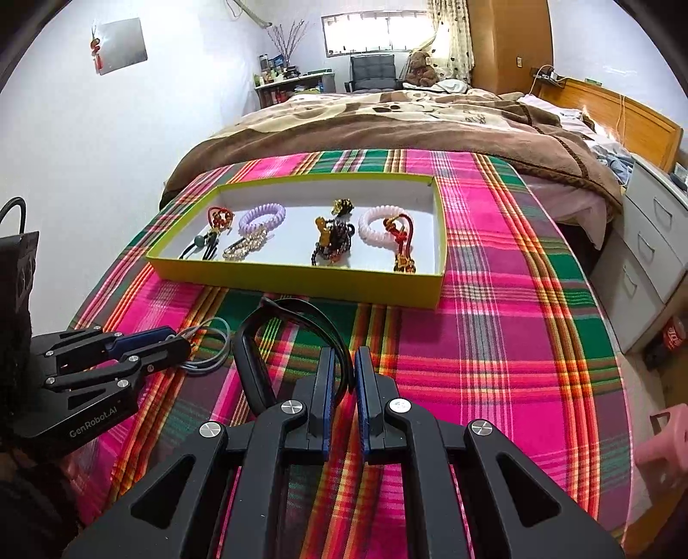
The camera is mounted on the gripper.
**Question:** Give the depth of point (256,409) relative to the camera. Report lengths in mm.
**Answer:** Roughly 104 millimetres.

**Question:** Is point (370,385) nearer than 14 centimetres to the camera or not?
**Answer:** Yes

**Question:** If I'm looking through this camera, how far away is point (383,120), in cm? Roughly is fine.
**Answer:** 78 centimetres or so.

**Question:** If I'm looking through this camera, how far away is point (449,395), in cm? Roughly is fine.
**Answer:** The camera is 13 centimetres from point (449,395).

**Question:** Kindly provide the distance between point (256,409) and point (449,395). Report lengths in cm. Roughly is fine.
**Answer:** I get 10 centimetres.

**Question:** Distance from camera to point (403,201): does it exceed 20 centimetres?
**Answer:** Yes

